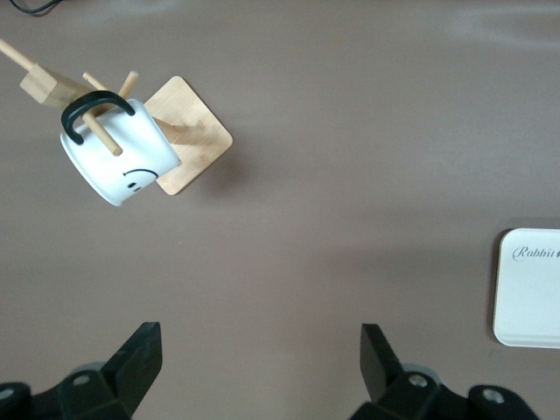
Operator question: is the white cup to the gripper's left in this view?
Yes.
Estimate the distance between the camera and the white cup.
13.6 inches or so.
